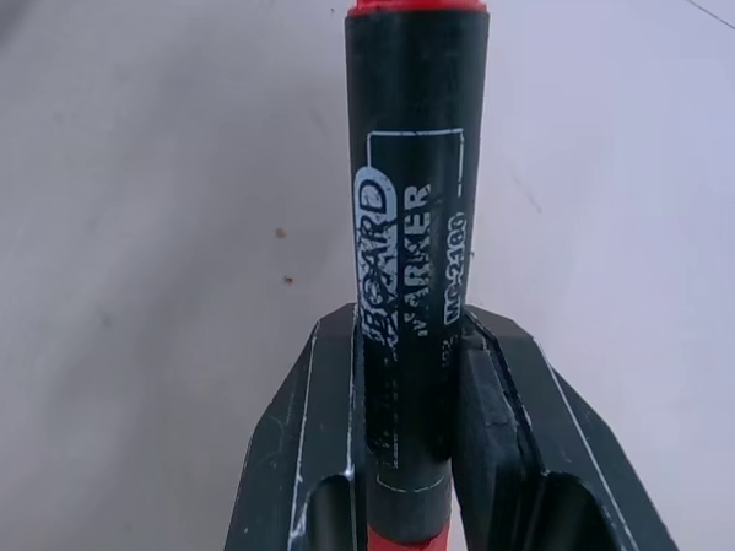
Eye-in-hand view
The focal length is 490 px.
Not the pixel distance, the real one: how far is the spot at (261, 10) from the spot at (77, 189)? Roughly is fine.
0.07 m
Could you estimate how far the spot at (261, 10) is from the camera? Roughly is fine.
Around 0.13 m.
what depth is the spot at (393, 358) at
Roughly is fine.
About 0.07 m from the camera.
